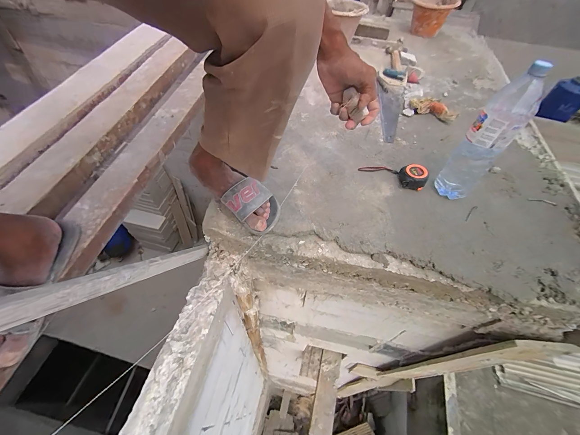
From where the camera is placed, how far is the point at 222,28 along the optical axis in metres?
0.256

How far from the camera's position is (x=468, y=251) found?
0.620 m

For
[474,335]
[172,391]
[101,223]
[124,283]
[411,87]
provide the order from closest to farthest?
[124,283] → [172,391] → [101,223] → [474,335] → [411,87]

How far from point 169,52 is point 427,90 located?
3.633ft

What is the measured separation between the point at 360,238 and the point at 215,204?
1.220 ft

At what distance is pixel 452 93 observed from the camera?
3.647 feet

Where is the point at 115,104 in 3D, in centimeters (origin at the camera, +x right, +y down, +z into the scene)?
(-57.4, -37.2, 84.6)

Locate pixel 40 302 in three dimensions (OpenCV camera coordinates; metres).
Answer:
(-0.289, 0.099, 0.297)

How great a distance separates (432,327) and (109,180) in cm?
107.0

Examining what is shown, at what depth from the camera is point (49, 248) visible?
49.1 cm

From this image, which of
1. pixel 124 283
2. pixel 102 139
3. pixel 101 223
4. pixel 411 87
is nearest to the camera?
pixel 124 283

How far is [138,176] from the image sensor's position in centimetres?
68.6

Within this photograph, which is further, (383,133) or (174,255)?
(383,133)

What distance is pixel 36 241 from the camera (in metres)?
0.462

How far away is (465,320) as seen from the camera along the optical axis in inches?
29.82

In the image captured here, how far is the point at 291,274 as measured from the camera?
2.418ft

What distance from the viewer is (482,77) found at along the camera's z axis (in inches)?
44.74

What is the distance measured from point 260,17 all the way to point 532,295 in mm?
736

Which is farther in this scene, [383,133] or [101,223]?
[383,133]

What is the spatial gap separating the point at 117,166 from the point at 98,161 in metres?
0.099

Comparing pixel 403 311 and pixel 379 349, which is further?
pixel 379 349

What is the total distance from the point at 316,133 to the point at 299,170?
0.217 meters

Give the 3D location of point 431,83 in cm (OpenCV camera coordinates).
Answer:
(63.6, -60.4, 115.2)
